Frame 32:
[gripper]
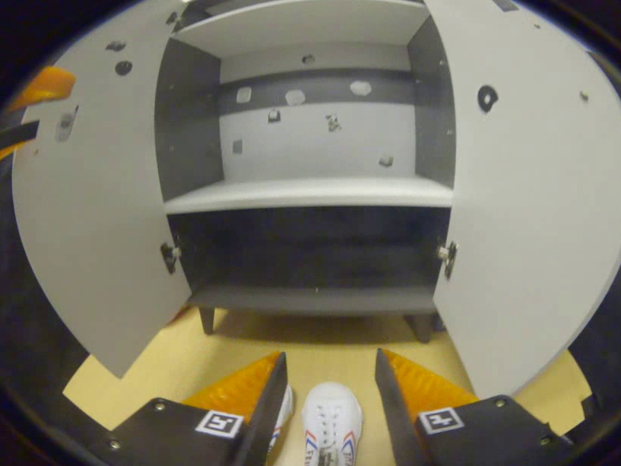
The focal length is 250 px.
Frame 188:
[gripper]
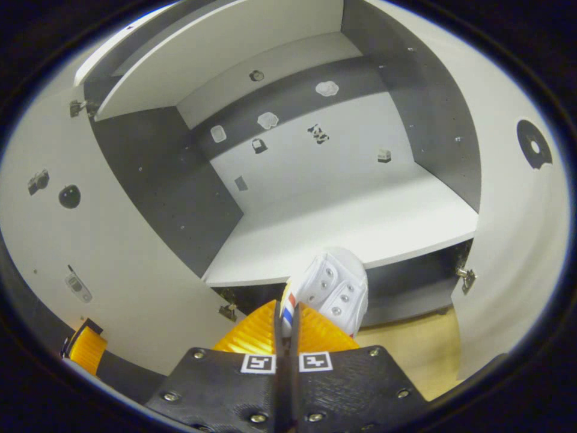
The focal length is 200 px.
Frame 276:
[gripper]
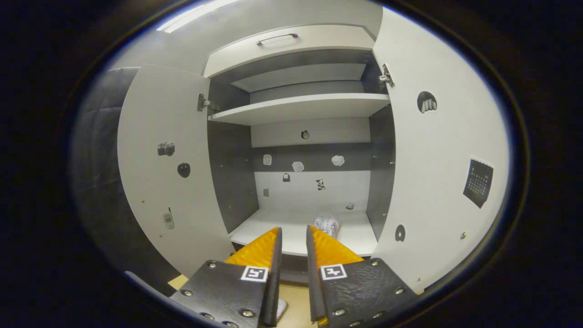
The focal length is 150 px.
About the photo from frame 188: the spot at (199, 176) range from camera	450mm
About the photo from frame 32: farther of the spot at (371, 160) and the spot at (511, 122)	The spot at (371, 160)
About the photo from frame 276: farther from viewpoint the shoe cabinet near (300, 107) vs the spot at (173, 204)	The shoe cabinet near (300, 107)
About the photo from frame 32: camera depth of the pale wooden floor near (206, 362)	375mm
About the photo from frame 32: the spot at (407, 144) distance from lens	542mm
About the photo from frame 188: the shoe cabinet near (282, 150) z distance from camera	453mm
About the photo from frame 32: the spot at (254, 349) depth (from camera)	418mm
